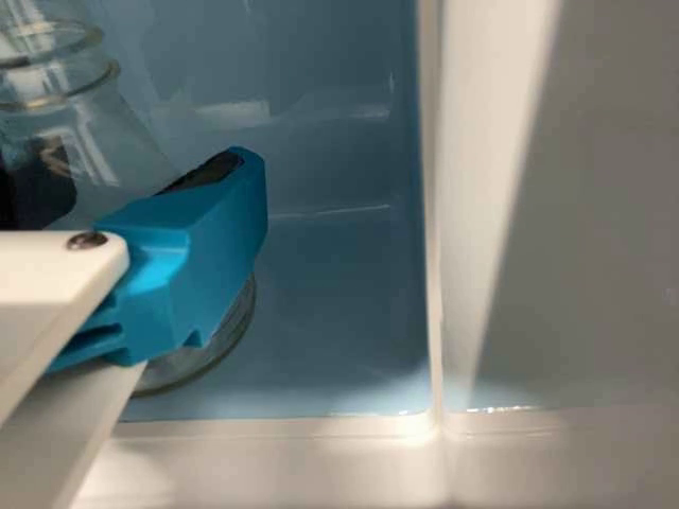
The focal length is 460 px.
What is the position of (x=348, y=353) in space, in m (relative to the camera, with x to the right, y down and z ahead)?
(0.005, 0.038, 0.177)

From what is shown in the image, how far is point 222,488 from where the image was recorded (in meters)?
0.147

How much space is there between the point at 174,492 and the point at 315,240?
0.417 feet

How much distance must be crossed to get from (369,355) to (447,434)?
0.040 meters

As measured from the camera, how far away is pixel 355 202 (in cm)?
25.0

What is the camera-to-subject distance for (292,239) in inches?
9.45

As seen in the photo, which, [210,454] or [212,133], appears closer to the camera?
[210,454]

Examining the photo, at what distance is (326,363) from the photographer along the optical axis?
6.92 inches

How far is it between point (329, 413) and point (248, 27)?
164 mm

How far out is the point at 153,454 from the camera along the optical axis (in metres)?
0.160

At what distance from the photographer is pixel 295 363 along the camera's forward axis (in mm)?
178

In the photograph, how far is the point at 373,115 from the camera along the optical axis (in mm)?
225

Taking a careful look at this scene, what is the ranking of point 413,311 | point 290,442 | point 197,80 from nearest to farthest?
point 290,442
point 413,311
point 197,80

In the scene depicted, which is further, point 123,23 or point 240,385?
point 123,23

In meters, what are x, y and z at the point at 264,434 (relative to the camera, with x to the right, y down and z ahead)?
(-0.024, 0.061, 0.159)

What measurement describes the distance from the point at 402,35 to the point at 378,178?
6.9cm

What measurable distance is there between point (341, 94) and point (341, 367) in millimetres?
127

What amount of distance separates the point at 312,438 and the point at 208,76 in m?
0.167

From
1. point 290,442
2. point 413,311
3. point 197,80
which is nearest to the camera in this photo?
point 290,442

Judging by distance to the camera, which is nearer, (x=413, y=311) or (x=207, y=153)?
(x=413, y=311)

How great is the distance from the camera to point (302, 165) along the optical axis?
0.797 feet

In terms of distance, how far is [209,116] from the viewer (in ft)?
0.757

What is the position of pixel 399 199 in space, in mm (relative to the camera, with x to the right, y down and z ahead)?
(34, -30, 245)
